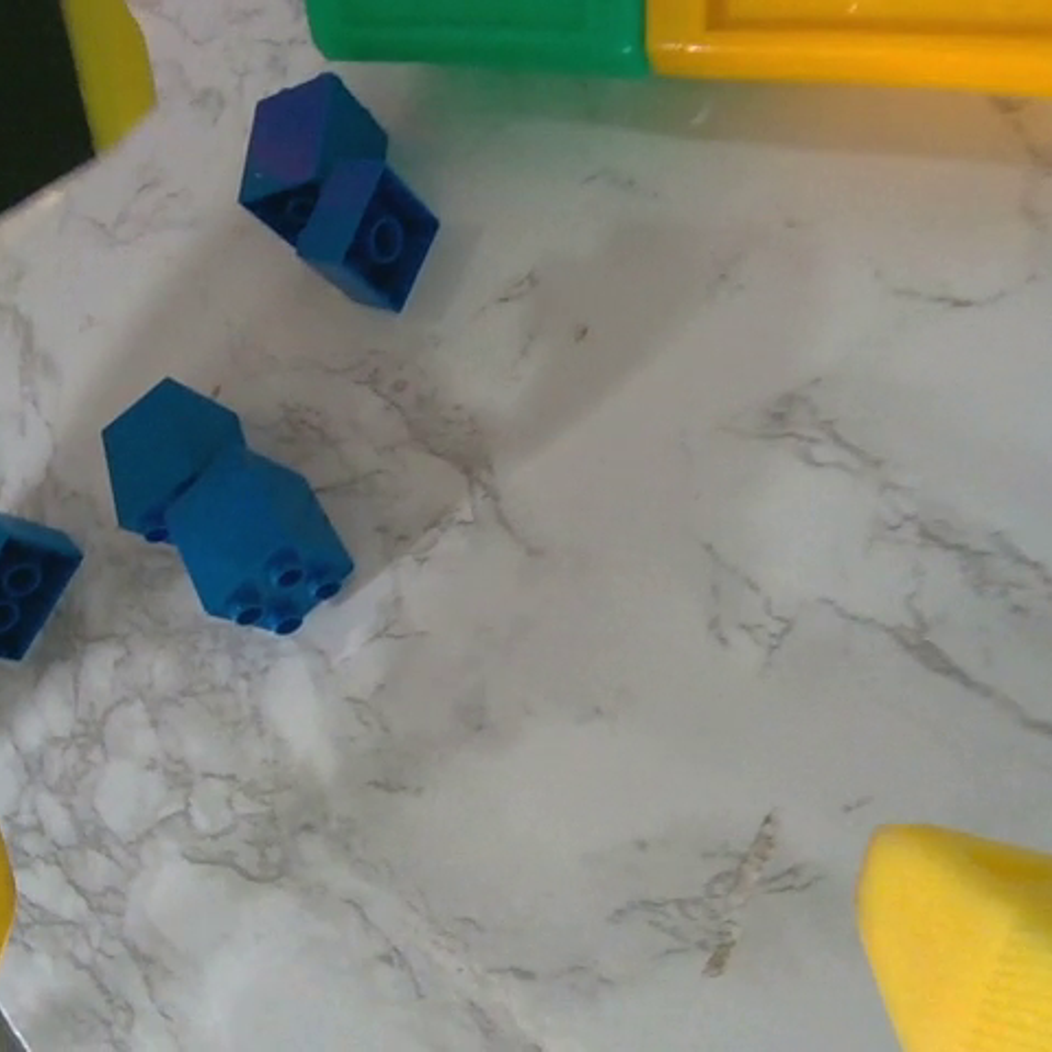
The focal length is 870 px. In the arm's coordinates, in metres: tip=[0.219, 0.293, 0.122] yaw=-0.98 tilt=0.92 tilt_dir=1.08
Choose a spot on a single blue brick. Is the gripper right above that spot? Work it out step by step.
Single blue brick: pixel (5, 584)
Going straight down, the gripper lands at: (706, 857)
Offset right in the picture ≈ -0.225 m
Offset up in the picture ≈ 0.087 m
Picture right, in the arm's axes = (cos(yaw), sin(yaw)) = (cos(-0.98), sin(-0.98)) = (0.557, -0.830)
Picture up, in the arm's axes = (-sin(yaw), cos(yaw)) = (0.830, 0.557)
Move = offset right × picture right + offset up × picture up = -0.225 × (0.557, -0.830) + 0.087 × (0.830, 0.557) = (-0.053, 0.235) m
New position = tip + move = (0.219, 0.293) + (-0.053, 0.235) = (0.166, 0.528) m
Length of the move = √((-0.053)² + 0.235²) = 0.241 m
Lined up (within 0.02 m)? 0.241 ≥ 0.02, so no
